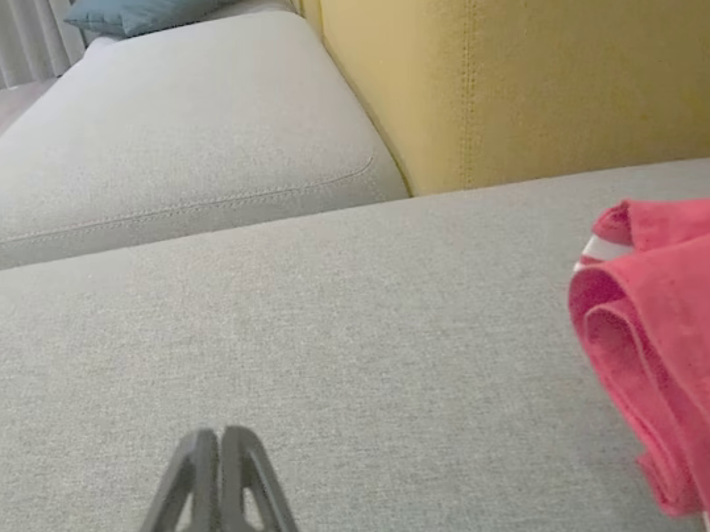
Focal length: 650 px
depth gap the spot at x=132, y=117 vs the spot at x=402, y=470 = 58.7 centimeters
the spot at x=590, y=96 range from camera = 59.5 centimeters
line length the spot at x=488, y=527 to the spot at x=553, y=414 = 6.2 centimeters
